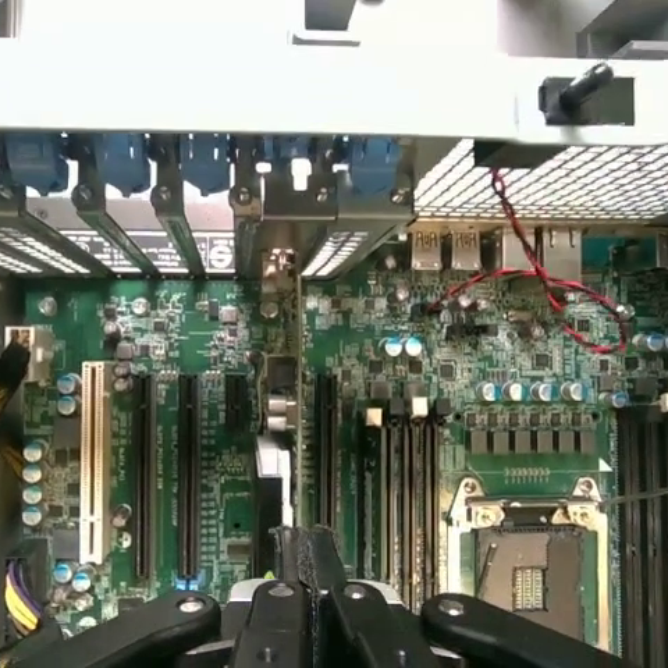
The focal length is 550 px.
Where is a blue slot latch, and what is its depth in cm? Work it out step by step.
Position in the image: (195, 160)
Opposite edges: (181, 165), (228, 163)
Span in the image = sqrt((228 - 181)**2 + (165 - 163)**2) = 47 px
Actual span ~ 1.1 cm
Distance from the camera = focal length * actual span / span in the image = 550 * 1.1 / 47 = 12.9 cm
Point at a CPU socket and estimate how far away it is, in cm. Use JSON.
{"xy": [529, 557], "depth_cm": 25.1}
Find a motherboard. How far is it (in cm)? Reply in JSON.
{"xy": [514, 347], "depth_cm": 25.7}
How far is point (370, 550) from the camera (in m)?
0.247
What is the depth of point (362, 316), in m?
0.255
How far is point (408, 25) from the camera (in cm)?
27.5
